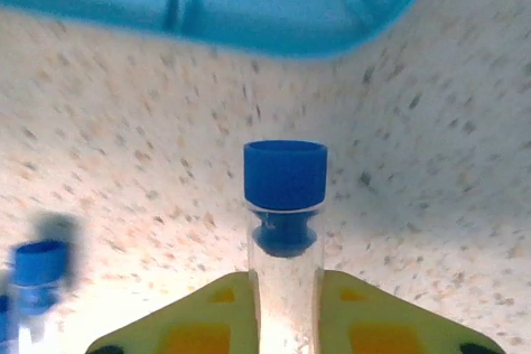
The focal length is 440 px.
- range the blue cap located at (285, 170) to the lid located at (38, 260): 10 cm
- further back: the blue cap located at (285, 170) or the lid located at (38, 260): The lid
